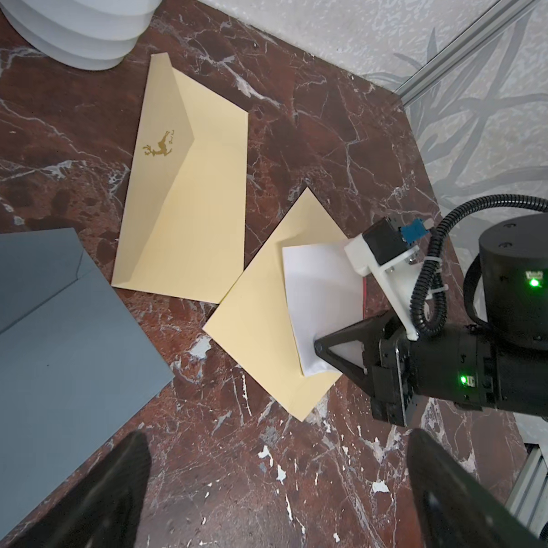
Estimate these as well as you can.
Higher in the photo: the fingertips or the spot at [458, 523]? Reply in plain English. In the photo, the fingertips appear higher than the spot at [458, 523].
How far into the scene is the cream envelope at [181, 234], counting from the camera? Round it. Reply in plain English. About 11 inches.
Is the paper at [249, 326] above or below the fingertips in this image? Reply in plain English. In the image, the paper at [249, 326] is above the fingertips.
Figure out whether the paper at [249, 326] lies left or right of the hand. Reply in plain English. Hmm, left.
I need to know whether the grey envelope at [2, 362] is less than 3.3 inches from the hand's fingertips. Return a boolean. false
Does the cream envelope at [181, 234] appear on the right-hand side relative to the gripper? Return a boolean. false
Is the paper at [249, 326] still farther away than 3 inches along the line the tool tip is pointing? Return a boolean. true
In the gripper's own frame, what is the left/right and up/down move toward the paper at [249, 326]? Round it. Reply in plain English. You'd move 1 inch to the left and 3 inches down.
